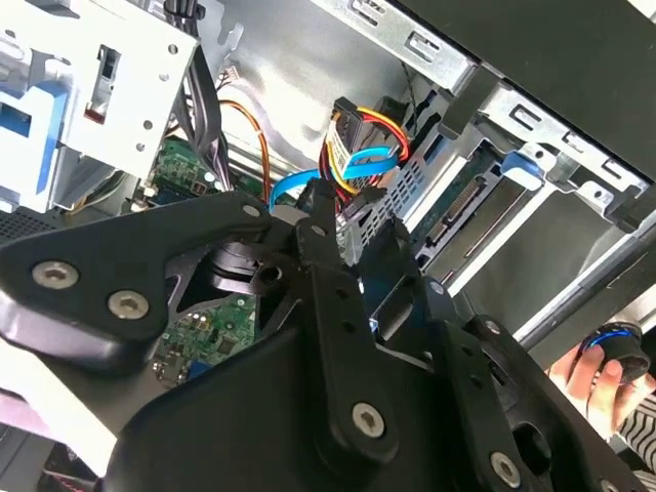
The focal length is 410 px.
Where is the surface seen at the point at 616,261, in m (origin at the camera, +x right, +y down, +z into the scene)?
(0.132, 0.008, 0.182)

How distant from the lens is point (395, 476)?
0.209ft

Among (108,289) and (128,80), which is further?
(128,80)

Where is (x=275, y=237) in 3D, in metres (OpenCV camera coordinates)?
(-0.014, -0.002, 0.110)

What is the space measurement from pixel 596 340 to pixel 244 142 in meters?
0.398

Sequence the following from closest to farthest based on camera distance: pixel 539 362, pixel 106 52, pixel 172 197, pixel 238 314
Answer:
pixel 106 52 → pixel 539 362 → pixel 172 197 → pixel 238 314

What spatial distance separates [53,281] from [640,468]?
3.036 ft

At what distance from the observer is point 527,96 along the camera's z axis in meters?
0.143

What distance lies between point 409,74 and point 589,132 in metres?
0.174

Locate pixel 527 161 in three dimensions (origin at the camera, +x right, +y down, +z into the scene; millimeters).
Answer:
(84, -35, 170)

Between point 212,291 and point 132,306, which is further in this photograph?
point 212,291

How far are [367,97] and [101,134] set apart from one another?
7.98 inches

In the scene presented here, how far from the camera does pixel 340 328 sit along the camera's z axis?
3.13 inches

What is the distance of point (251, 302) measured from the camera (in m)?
0.394

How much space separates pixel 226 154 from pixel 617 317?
42.3 cm

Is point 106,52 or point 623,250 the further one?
point 623,250

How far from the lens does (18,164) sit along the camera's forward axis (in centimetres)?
15.3

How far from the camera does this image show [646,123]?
0.144 meters

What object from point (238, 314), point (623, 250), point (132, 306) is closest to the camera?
point (132, 306)

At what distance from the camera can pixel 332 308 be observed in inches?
3.30

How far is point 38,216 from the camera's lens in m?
0.310

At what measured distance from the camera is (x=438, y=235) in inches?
7.62

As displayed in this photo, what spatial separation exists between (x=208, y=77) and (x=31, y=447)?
0.314m
